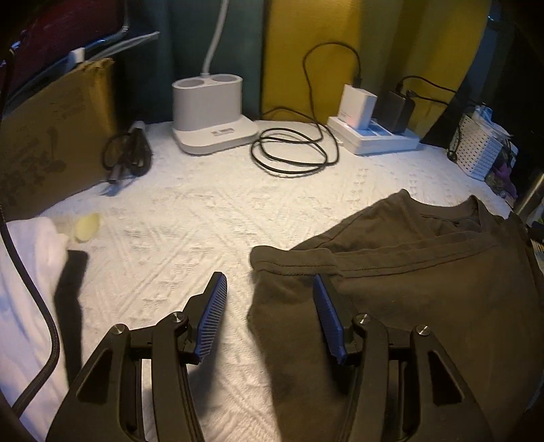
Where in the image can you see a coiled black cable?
[292, 153]

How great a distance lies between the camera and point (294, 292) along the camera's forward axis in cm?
12.0

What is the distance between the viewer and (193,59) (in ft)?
0.631

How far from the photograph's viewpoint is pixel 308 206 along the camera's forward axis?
18.1 cm

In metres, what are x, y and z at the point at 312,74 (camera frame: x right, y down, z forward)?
(0.057, -0.207, 0.230)

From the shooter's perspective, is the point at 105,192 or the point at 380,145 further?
the point at 380,145

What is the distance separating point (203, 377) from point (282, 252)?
0.305 ft

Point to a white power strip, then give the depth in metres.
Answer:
(374, 136), 0.248 metres

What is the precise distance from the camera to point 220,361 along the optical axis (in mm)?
98

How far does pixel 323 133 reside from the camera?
28.4 cm

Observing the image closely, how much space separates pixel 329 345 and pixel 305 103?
0.311 m

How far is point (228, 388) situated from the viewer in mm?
88

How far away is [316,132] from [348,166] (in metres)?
0.085

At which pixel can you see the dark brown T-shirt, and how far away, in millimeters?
(425, 272), 139 millimeters

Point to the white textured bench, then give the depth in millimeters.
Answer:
(211, 218), 162 millimeters

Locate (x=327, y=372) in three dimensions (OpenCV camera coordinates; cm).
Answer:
(3.0, 7.8, 8.7)

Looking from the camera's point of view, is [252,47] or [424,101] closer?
[252,47]

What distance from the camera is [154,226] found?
0.490ft

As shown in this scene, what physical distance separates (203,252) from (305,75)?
260 millimetres

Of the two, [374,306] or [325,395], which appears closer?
[325,395]

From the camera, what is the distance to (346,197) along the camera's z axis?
0.197 metres
